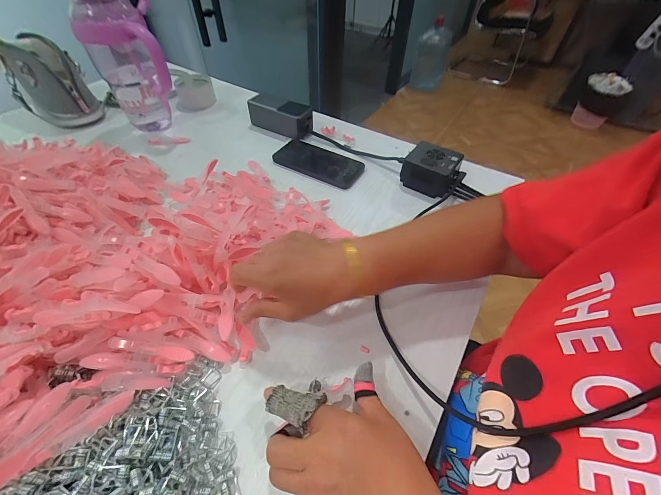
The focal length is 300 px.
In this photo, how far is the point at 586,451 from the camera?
17.5 cm

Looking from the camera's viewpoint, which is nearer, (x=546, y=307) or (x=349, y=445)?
(x=349, y=445)

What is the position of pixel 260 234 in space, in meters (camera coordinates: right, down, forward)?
(-0.087, -0.017, 0.372)

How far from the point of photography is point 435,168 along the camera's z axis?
18.34 inches

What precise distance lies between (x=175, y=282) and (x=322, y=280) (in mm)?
149

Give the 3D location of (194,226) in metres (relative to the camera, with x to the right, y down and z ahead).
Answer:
(-0.167, -0.026, 0.367)

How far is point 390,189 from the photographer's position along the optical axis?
0.511 metres

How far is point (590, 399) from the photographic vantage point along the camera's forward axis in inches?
7.40

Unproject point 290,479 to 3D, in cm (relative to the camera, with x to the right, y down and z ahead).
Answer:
(-2.9, 16.7, 21.5)

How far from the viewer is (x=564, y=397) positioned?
199 millimetres

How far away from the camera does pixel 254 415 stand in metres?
0.281

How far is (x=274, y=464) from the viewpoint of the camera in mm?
222

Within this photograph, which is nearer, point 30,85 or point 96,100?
point 30,85

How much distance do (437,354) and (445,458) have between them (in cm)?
9.3

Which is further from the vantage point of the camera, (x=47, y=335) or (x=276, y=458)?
(x=47, y=335)

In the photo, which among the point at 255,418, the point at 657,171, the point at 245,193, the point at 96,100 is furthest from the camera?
the point at 96,100

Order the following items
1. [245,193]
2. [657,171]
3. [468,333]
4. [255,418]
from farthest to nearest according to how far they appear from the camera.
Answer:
[245,193]
[468,333]
[255,418]
[657,171]

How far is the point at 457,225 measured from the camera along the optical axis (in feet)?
0.991

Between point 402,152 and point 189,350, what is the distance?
51.7 centimetres

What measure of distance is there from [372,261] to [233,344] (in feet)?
0.583

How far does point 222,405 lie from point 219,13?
1.808 m

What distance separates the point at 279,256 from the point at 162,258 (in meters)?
0.143

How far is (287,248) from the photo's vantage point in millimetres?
279
